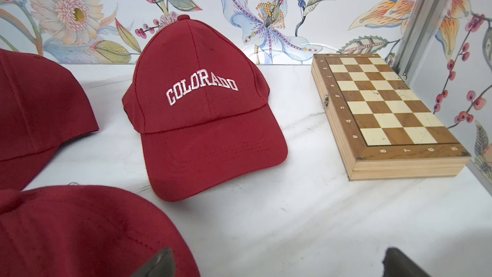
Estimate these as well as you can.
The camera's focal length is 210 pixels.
The distance from the fingertips to the dark red cap located at 66,239 is 0.108 m.
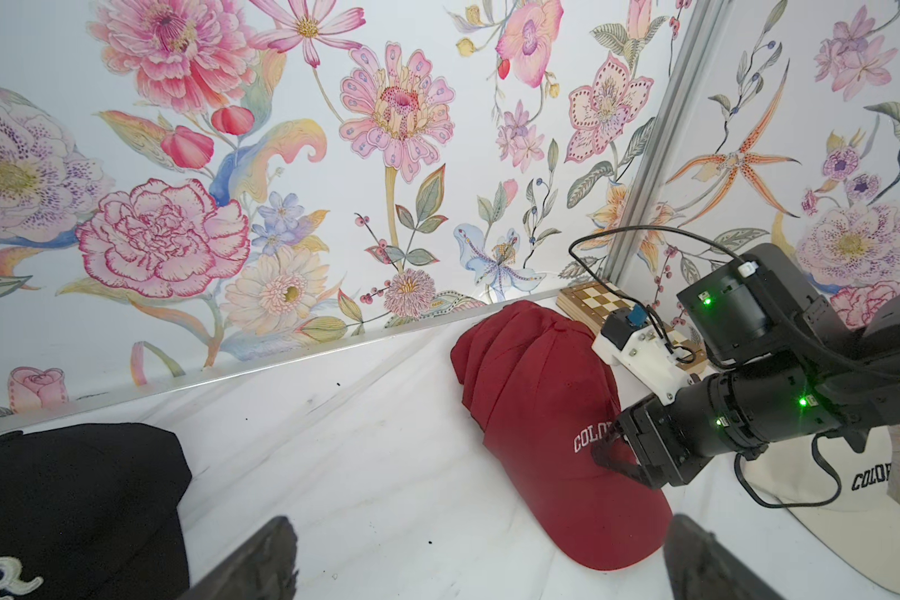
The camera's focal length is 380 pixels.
The distance from the fingertips to the red cap located at 540,386 is 0.292 m.
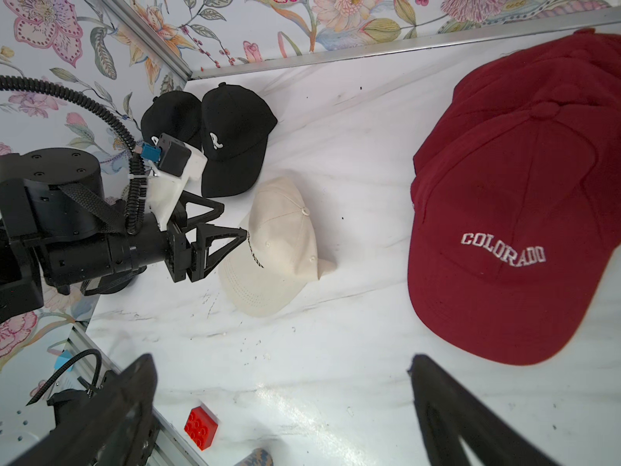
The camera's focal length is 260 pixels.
The distance from the fingertips to the red cap located at 537,183 is 0.245 m.
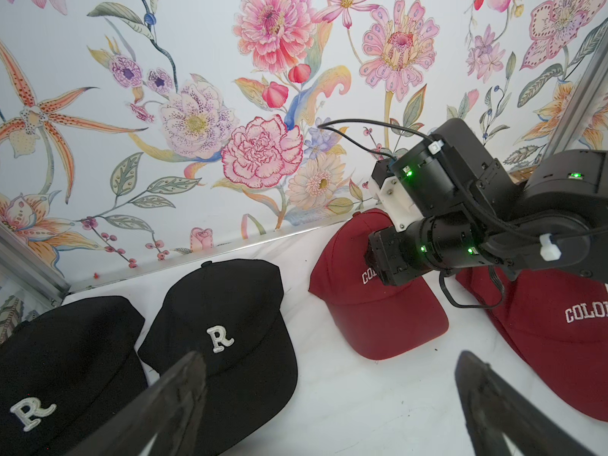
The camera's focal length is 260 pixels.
The distance from the fingertips to the red cap located at 388,320 is 0.286 m.
